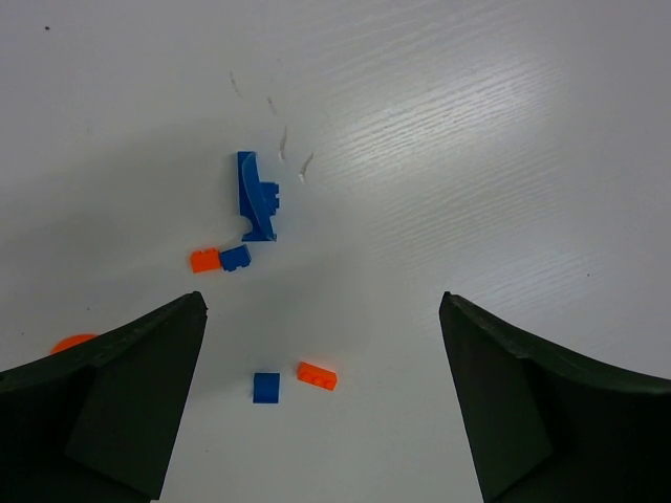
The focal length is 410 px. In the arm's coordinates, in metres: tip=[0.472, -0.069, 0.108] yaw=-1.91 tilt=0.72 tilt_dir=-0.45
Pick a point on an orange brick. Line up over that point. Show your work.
Orange brick: at (317, 375)
Where the gripper would land: (311, 259)
Error right in the picture ≈ 0.003 m
Error up in the picture ≈ -0.073 m
Picture right, in the arm's axes = (cos(yaw), sin(yaw)) = (cos(-1.91), sin(-1.91)) = (-0.333, -0.943)
Picture up, in the arm's axes = (-sin(yaw), cos(yaw)) = (0.943, -0.333)
Move = error right · picture right + error up · picture up = 0.003 · (-0.333, -0.943) + (-0.073) · (0.943, -0.333) = (-0.070, 0.021) m
Goal = tip + move = (0.472, -0.069) + (-0.070, 0.021) = (0.402, -0.048) m
Distance to move = √((-0.070)² + 0.021²) = 0.073 m
Already lined up (within 0.02 m)? 0.073 ≥ 0.02, so no
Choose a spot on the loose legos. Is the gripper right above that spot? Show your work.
Loose legos: at (235, 257)
Where the gripper would land: (311, 259)
Error right in the picture ≈ -0.043 m
Error up in the picture ≈ 0.003 m
Picture right, in the arm's axes = (cos(yaw), sin(yaw)) = (cos(-1.91), sin(-1.91)) = (-0.333, -0.943)
Picture up, in the arm's axes = (-sin(yaw), cos(yaw)) = (0.943, -0.333)
Move = error right · picture right + error up · picture up = -0.043 · (-0.333, -0.943) + 0.003 · (0.943, -0.333) = (0.017, 0.040) m
Goal = tip + move = (0.472, -0.069) + (0.017, 0.040) = (0.489, -0.029) m
Distance to move = √(0.017² + 0.040²) = 0.043 m
Lined up (within 0.02 m)? 0.043 ≥ 0.02, so no
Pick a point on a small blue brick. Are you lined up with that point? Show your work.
Small blue brick: at (267, 387)
Where the gripper would land: (311, 259)
Error right in the picture ≈ -0.028 m
Error up in the picture ≈ -0.080 m
Picture right, in the arm's axes = (cos(yaw), sin(yaw)) = (cos(-1.91), sin(-1.91)) = (-0.333, -0.943)
Picture up, in the arm's axes = (-sin(yaw), cos(yaw)) = (0.943, -0.333)
Move = error right · picture right + error up · picture up = -0.028 · (-0.333, -0.943) + (-0.080) · (0.943, -0.333) = (-0.066, 0.053) m
Goal = tip + move = (0.472, -0.069) + (-0.066, 0.053) = (0.406, -0.016) m
Distance to move = √((-0.066)² + 0.053²) = 0.085 m
Lined up (within 0.02 m)? 0.085 ≥ 0.02, so no
